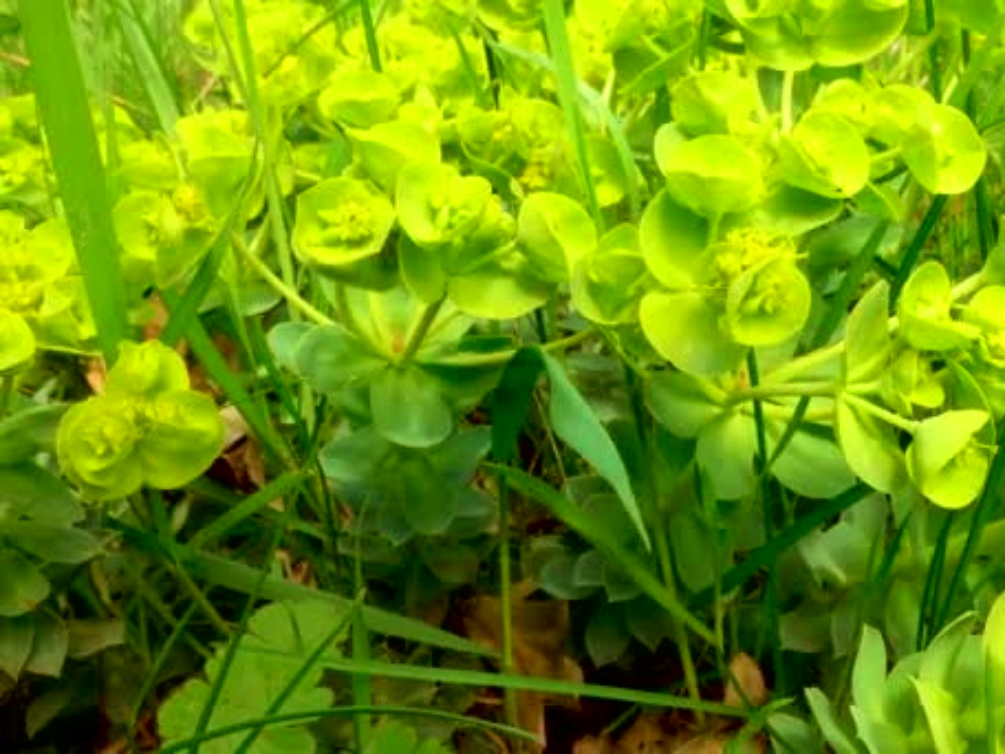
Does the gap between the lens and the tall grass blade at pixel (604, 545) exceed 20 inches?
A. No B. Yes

A

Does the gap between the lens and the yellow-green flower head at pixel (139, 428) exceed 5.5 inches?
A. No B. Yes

B

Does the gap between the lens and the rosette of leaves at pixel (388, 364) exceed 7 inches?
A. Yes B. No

A

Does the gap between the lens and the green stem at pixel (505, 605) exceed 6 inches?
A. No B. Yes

B

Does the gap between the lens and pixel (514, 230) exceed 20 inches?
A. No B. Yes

A

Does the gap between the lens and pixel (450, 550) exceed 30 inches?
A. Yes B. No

B

